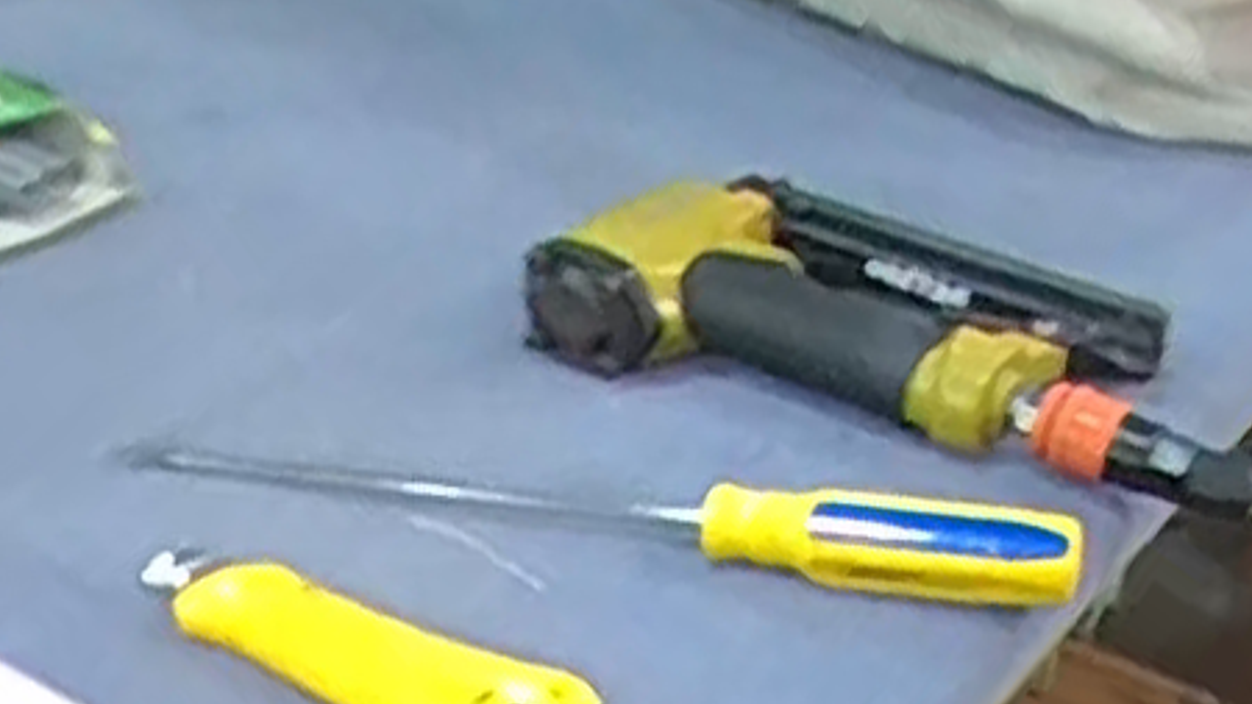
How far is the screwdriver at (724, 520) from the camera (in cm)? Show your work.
Opposite edges: (120, 459), (1085, 557)
Real size across the view ~ 29.4 cm
Apparent size = sqrt((1085 - 120)**2 + (557 - 459)**2) = 970 px
Focal length ~ 1850 px
Distance = focal length * real size / apparent size = 1850 * 29.4 / 970 = 56.1 cm
